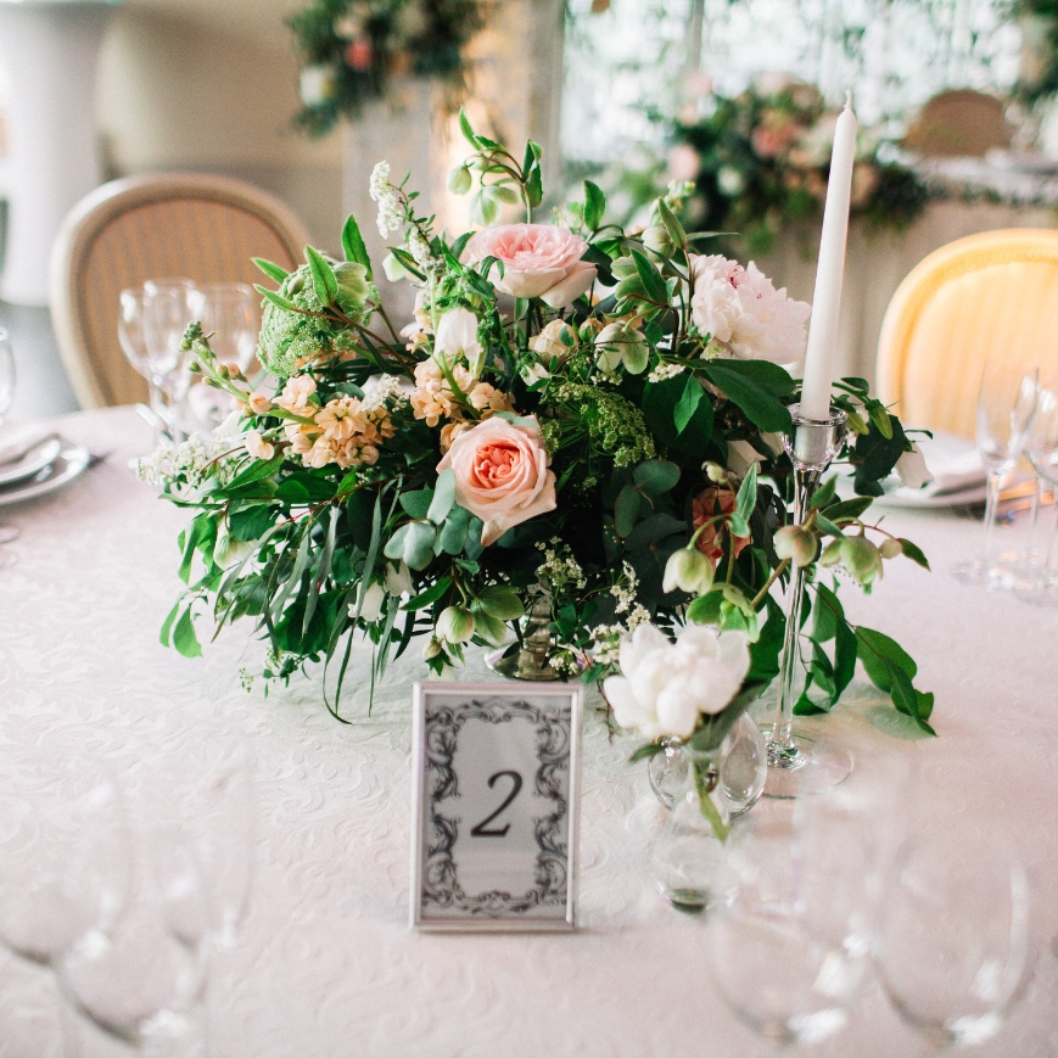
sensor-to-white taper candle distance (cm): 105
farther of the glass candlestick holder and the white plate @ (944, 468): white plate
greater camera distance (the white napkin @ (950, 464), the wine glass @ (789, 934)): white napkin
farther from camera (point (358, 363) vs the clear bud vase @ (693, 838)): point (358, 363)
